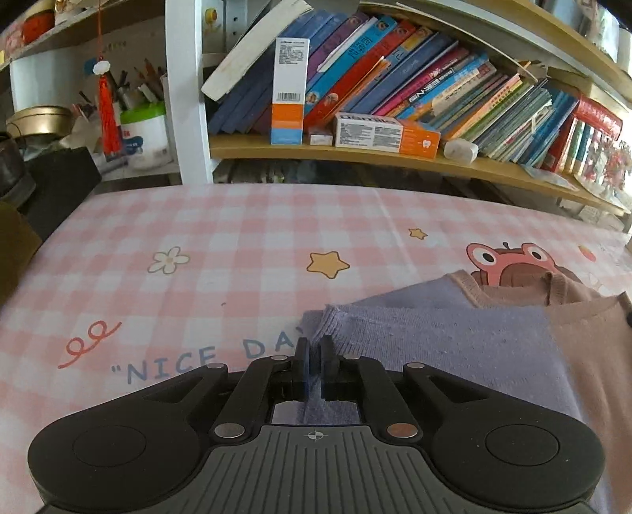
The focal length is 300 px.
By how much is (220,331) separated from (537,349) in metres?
0.227

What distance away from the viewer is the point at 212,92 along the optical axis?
0.881ft

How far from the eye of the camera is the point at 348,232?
11.32 inches

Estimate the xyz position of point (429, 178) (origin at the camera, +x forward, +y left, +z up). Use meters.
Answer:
(0.598, -0.249, 0.209)

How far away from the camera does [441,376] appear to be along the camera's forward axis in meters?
0.083

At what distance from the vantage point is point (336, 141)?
0.361m

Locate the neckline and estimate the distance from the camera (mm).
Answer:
(514,297), 219 mm

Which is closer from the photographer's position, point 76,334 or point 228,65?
point 76,334

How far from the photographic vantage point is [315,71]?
1.117ft

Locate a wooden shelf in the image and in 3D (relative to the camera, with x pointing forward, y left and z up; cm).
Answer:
(356,154), at (36.5, -5.1, 15.5)

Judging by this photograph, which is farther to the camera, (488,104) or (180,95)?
(488,104)

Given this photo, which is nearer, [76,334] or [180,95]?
[76,334]

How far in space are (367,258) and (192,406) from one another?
21.3 cm

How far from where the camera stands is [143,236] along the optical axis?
0.268 meters

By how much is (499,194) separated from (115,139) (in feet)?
2.392

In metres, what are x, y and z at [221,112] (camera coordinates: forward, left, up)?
(0.371, 0.141, 0.235)

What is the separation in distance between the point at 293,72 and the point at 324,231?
8.12 inches

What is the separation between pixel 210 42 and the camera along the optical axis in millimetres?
366

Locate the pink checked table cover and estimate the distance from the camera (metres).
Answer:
(245,253), 0.254 metres

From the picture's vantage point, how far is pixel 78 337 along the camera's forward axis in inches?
6.69
